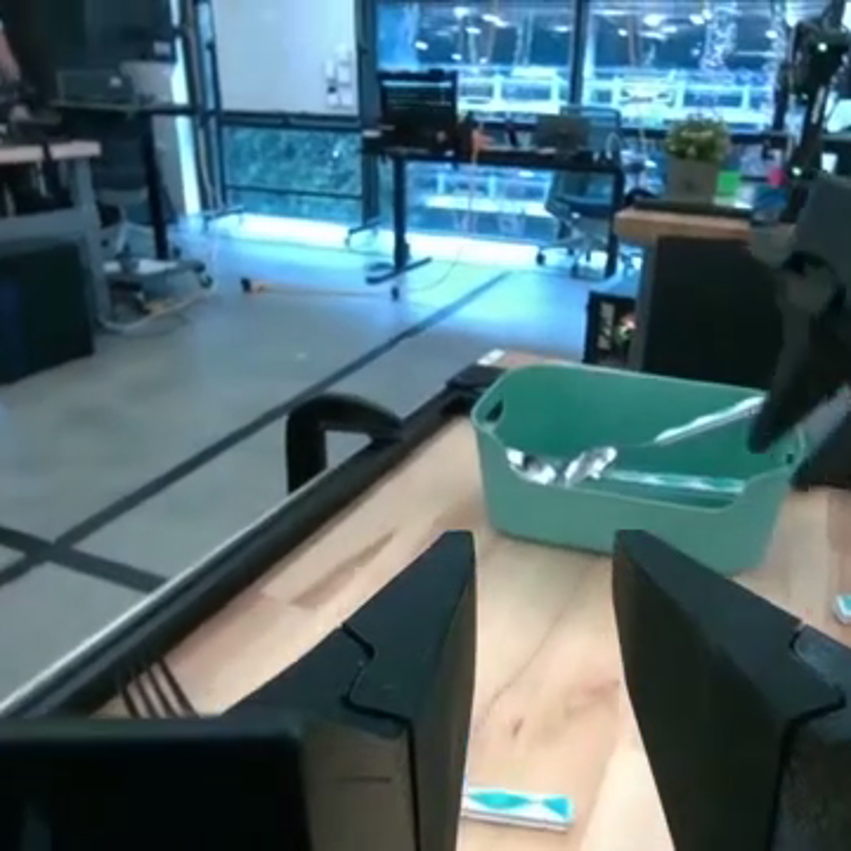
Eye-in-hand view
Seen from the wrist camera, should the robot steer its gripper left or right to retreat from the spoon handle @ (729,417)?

left

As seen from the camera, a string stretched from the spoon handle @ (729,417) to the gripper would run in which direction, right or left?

left

